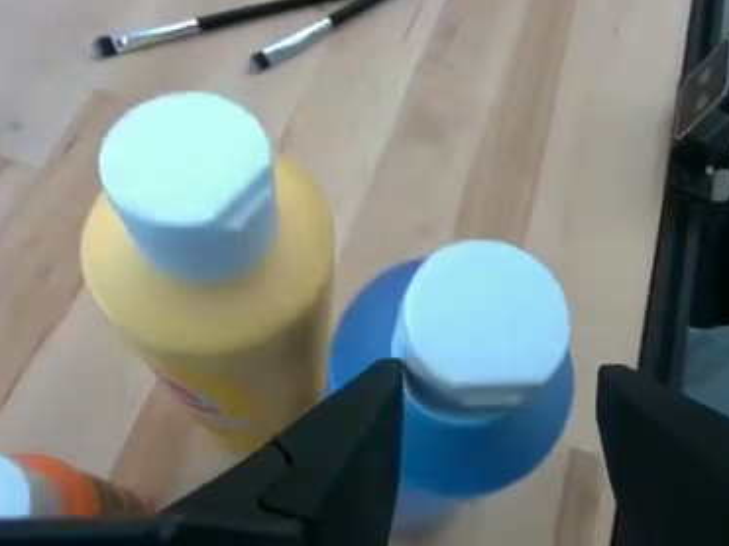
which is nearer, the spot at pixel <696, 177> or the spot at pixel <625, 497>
the spot at pixel <625, 497>
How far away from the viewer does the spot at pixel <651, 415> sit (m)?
0.080 metres
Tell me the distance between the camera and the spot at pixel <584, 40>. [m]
0.370 metres
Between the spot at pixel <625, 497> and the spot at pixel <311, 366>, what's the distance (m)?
0.096 metres
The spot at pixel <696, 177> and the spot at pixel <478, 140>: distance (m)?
0.117 metres
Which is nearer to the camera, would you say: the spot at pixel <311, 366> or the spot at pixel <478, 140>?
the spot at pixel <311, 366>
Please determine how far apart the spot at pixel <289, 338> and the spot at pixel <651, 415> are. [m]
0.081 metres
